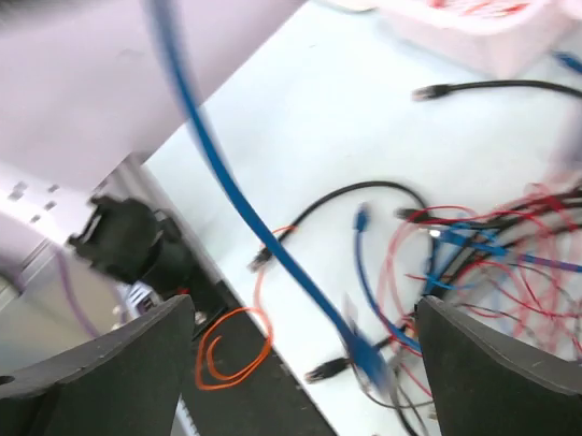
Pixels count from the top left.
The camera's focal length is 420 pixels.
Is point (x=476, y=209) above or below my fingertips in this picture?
above
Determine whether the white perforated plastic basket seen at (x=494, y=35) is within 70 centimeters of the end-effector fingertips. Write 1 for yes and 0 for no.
1
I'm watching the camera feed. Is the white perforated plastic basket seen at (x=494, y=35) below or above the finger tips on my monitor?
above
